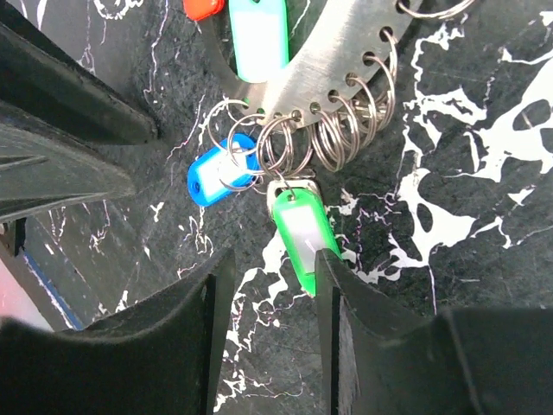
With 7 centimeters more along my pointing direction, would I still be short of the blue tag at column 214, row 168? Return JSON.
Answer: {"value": false}
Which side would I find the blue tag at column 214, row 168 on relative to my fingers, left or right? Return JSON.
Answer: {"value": "left"}
